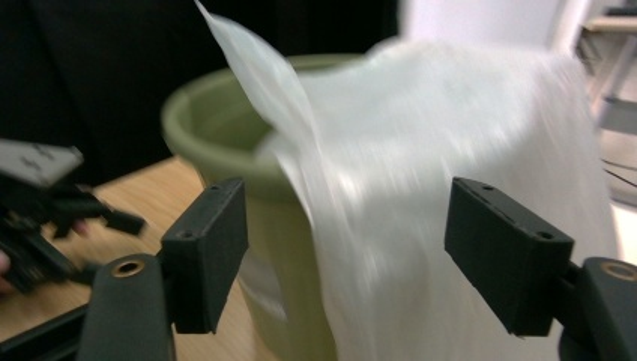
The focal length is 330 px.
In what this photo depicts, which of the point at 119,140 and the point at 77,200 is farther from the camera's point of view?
the point at 119,140

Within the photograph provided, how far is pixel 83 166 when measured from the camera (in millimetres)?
1085

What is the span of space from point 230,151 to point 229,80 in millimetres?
57

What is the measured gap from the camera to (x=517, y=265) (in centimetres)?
7.1

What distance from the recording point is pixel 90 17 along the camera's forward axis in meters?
0.954

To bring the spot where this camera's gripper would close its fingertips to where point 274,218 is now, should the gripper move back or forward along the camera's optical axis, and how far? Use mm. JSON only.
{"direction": "forward", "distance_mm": 46}

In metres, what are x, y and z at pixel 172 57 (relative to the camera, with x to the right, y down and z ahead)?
(-0.518, -0.434, 1.157)

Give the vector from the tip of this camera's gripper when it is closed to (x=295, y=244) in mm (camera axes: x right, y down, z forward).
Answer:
(-20, 26, 52)

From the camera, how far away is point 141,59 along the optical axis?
1.090 meters

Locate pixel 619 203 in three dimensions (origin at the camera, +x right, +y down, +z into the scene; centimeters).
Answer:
(132.0, 10.4, 141.8)

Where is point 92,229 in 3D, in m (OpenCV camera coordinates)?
(-0.289, 0.063, 0.416)

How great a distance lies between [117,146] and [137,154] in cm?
7.2

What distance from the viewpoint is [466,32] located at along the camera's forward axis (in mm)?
1567

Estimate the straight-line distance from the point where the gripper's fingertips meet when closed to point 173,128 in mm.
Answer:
111

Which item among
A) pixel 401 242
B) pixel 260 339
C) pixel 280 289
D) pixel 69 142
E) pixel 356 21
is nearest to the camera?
pixel 401 242

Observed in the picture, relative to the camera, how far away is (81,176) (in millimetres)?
1094

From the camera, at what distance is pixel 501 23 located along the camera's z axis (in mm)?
1467

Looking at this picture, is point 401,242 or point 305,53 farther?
point 305,53

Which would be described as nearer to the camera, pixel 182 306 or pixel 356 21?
pixel 182 306

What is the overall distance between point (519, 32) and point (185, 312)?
1792 mm

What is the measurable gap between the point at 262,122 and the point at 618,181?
77.28 inches

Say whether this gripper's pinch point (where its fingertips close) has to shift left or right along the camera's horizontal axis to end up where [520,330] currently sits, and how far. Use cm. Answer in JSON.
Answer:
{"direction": "right", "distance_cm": 3.7}

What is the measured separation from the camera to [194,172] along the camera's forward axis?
1.748 feet

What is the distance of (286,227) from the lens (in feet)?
0.522

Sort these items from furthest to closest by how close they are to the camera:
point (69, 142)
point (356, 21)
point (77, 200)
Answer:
point (356, 21)
point (69, 142)
point (77, 200)

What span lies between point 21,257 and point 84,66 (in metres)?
0.927

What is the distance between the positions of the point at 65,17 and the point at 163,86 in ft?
1.065
